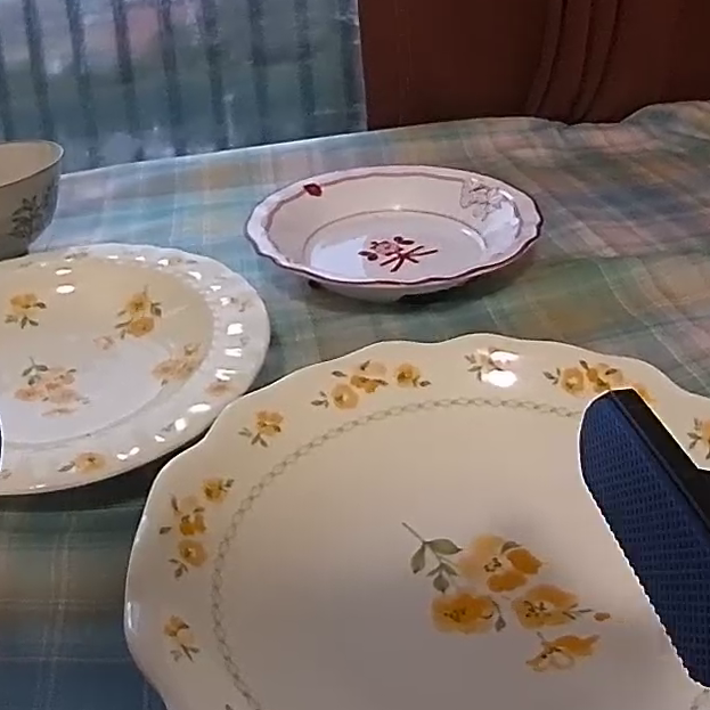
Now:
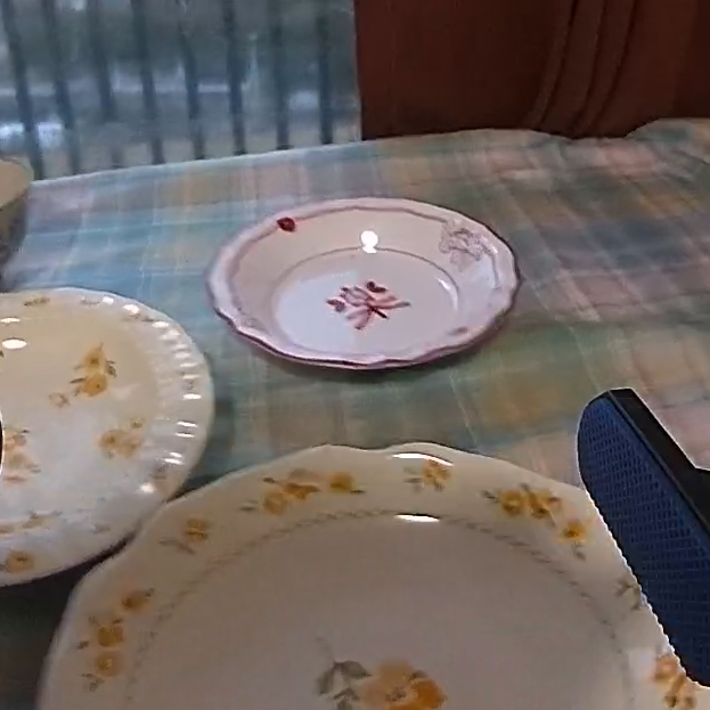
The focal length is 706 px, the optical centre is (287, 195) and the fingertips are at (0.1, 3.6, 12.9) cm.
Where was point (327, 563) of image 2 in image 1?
[402, 451]
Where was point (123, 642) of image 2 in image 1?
[205, 531]
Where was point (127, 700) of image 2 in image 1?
[213, 588]
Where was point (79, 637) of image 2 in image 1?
[163, 522]
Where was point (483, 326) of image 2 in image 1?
[514, 254]
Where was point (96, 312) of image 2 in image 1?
[138, 261]
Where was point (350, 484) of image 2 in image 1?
[416, 376]
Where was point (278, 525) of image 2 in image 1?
[350, 418]
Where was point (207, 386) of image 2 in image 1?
[259, 308]
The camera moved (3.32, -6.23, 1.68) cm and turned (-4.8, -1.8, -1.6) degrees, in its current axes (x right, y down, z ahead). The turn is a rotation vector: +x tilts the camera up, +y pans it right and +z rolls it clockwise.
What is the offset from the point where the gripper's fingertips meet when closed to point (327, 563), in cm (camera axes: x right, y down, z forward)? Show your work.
Same point in image 1: (402, 451)
Lens distortion: too large to triangulate
Estimated depth ≈ 23.8 cm
Right of the camera ≈ 1.5 cm
Down from the camera ≈ 13.8 cm
From the fingertips = (right, down, depth) - fingertips = (1.5, 13.8, 23.8) - (0.1, 3.6, 12.9) = (1.4, 10.2, 10.9) cm
Between the fingers? no
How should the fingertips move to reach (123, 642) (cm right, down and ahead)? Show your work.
Same point in image 1: (205, 531)
Lens distortion: too large to triangulate
Estimated depth ≈ 19.9 cm
Right of the camera ≈ -5.5 cm
Down from the camera ≈ 15.1 cm
From the fingertips = (right, down, depth) - fingertips = (-5.5, 15.1, 19.9) - (0.1, 3.6, 12.9) = (-5.6, 11.5, 7.0) cm
Between the fingers? no
